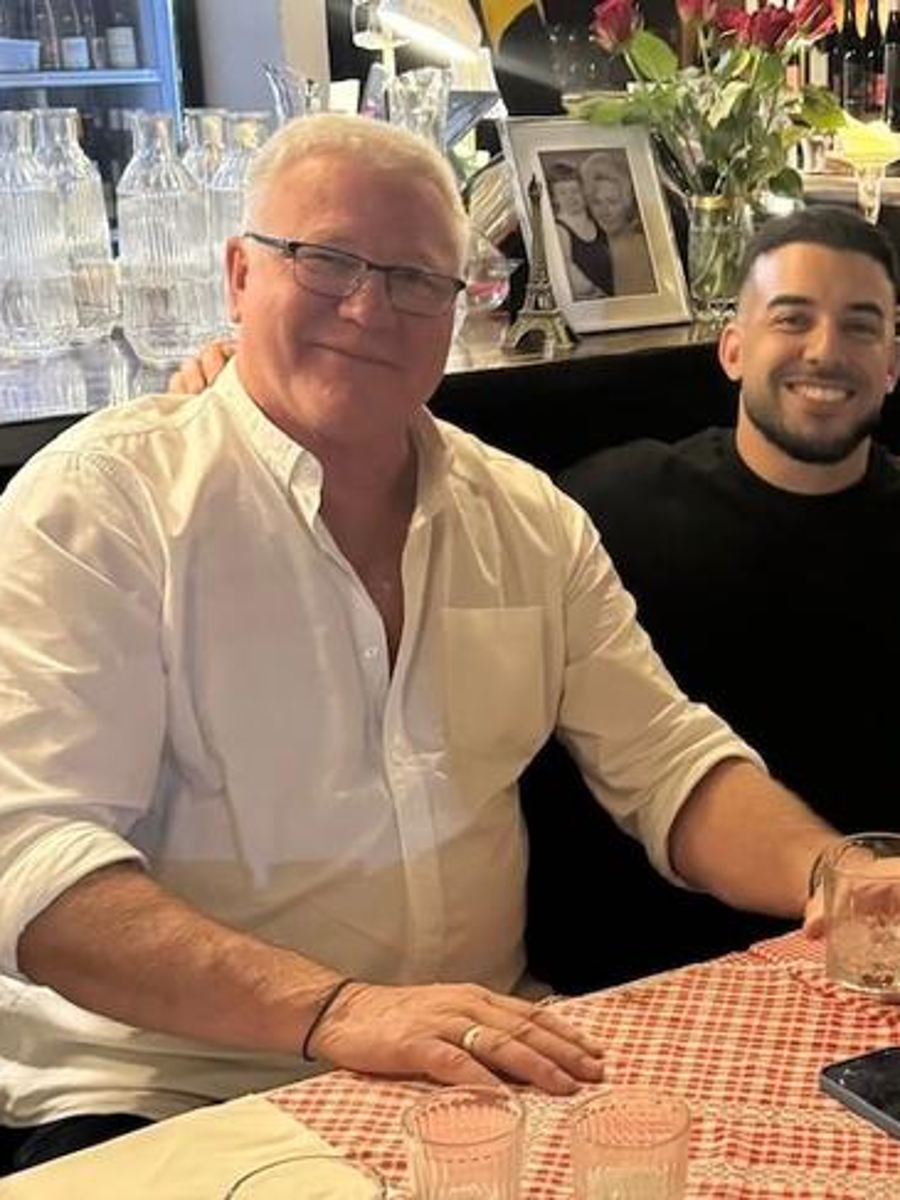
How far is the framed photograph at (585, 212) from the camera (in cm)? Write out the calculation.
Edges: (572, 118), (619, 330)
Physical span ≈ 32.2 cm
Apparent span = √((619 - 572)² + (330 - 118)²) = 217 px
Focal length ≈ 1800 px
Distance from the camera = focal length × physical span / apparent span = 1800 × 32.2 / 217 = 267.1 cm
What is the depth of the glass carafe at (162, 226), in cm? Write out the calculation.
Edges: (156, 113), (171, 370)
Physical span ≈ 33.9 cm
Apparent span = √((171 - 156)² + (370 - 113)²) = 257 px
Distance from the camera = focal length × physical span / apparent span = 1800 × 33.9 / 257 = 237.4 cm
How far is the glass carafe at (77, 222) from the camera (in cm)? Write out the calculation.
Edges: (58, 108), (105, 337)
Physical span ≈ 31.5 cm
Apparent span = √((105 - 58)² + (337 - 108)²) = 234 px
Distance from the camera = focal length × physical span / apparent span = 1800 × 31.5 / 234 = 242.3 cm
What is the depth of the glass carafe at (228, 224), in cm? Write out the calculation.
Edges: (259, 113), (215, 333)
Physical span ≈ 30.1 cm
Apparent span = √((259 - 215)² + (333 - 113)²) = 224 px
Distance from the camera = focal length × physical span / apparent span = 1800 × 30.1 / 224 = 241.9 cm
